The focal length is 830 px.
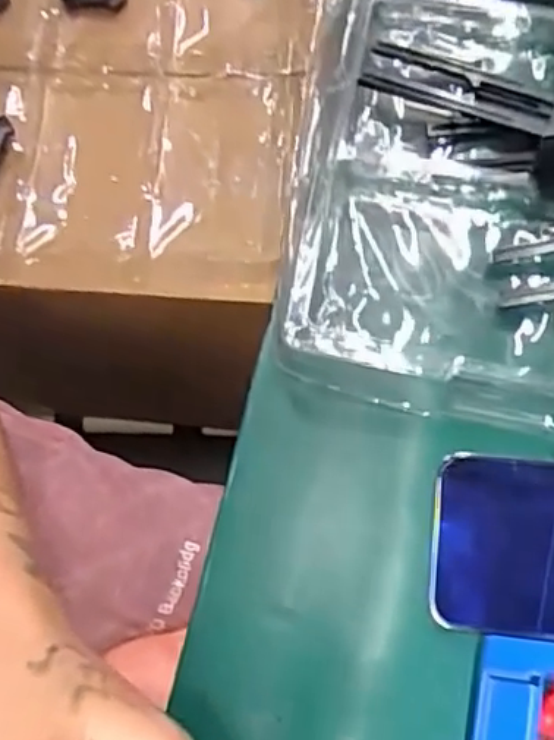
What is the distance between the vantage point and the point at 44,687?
281 millimetres

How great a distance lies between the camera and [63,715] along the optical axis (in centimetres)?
27.3

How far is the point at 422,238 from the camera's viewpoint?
0.412 m

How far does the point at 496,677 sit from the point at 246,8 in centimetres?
58.8

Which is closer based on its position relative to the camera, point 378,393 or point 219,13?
point 378,393

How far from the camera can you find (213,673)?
35.9 centimetres

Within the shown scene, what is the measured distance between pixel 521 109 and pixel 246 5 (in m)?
0.372

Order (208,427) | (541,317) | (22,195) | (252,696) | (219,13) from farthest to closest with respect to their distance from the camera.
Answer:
(208,427) > (219,13) > (22,195) > (541,317) > (252,696)

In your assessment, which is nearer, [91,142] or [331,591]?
[331,591]

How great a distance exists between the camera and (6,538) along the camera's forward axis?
0.340 meters

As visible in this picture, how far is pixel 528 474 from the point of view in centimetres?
35.7

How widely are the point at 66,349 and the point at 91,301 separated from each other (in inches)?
5.05

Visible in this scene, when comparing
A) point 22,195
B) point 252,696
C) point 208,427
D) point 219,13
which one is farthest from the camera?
point 208,427

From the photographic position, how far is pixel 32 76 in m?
0.684

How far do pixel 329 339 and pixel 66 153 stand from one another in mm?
373

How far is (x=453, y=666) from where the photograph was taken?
1.135ft

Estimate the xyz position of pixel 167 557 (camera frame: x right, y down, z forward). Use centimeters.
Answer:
(-7.1, 12.3, 54.0)

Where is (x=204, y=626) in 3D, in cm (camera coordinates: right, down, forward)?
(-3.2, 11.4, 36.5)

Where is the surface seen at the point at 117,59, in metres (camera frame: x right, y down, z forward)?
(-0.129, -0.251, 0.685)

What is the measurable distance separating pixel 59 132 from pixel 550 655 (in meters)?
0.538

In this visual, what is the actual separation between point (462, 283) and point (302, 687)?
0.672 feet

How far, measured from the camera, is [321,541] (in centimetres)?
36.8

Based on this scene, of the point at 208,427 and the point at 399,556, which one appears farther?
the point at 208,427
